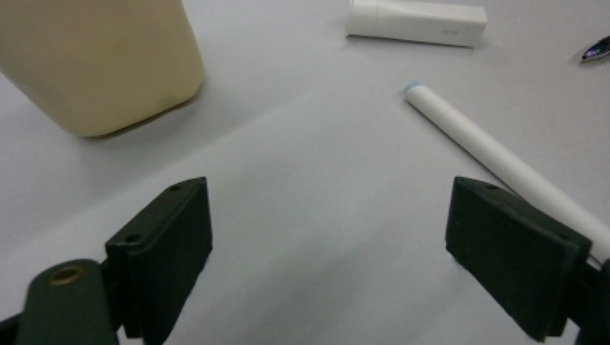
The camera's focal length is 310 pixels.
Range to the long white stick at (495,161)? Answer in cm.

About 15.1 centimetres.

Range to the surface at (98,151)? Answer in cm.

About 17.0 centimetres.

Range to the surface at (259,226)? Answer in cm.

About 14.3 centimetres.

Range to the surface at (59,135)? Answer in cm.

About 17.8 centimetres.

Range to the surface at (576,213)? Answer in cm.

About 13.1 centimetres.

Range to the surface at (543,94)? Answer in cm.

About 18.7 centimetres.

